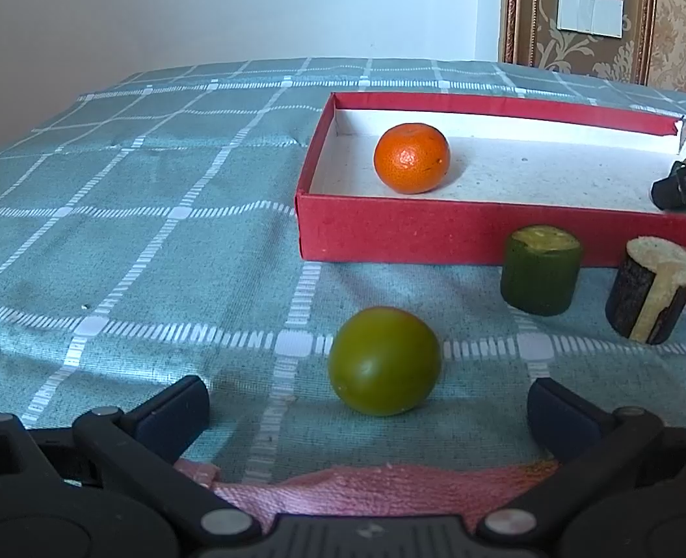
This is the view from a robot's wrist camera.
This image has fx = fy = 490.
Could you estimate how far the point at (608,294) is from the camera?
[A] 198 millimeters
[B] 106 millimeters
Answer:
A
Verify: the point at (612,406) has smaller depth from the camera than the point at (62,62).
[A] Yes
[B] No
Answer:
A
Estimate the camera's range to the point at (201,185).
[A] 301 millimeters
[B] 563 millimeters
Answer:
A
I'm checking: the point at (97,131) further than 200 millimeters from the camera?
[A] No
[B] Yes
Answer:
B
